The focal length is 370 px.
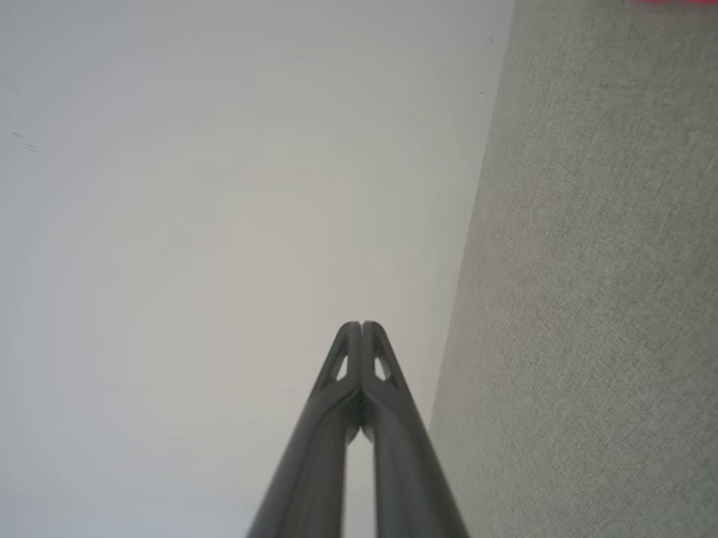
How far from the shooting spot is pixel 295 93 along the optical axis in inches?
21.03

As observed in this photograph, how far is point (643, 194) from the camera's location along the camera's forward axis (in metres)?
0.16

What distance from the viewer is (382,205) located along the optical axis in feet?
2.04

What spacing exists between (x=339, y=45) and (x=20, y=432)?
1.16m

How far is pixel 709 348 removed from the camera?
13.1cm

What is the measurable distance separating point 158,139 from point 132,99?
0.06 metres

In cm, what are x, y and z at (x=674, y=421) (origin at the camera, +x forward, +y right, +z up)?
(14.5, 12.7, -6.1)

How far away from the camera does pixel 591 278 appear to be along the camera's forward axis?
194mm

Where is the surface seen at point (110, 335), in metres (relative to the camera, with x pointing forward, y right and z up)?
(0.753, -0.512, -0.137)

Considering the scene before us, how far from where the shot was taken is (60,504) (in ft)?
3.45

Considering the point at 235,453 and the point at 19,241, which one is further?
the point at 235,453

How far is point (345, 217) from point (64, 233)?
0.50 meters

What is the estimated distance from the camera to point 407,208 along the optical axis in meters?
0.62

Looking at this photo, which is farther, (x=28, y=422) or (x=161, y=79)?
(x=28, y=422)

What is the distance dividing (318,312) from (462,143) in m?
0.40

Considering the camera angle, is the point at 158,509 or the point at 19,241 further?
the point at 158,509

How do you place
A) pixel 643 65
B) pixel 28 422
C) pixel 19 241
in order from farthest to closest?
pixel 28 422, pixel 19 241, pixel 643 65

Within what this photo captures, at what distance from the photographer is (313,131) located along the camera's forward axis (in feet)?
1.84

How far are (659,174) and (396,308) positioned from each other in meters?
0.59

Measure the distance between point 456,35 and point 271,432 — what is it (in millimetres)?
895

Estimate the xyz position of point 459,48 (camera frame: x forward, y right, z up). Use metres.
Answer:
(0.505, 0.139, 0.304)

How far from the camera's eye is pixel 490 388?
0.31m

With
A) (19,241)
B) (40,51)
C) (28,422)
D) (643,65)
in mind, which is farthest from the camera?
(28,422)
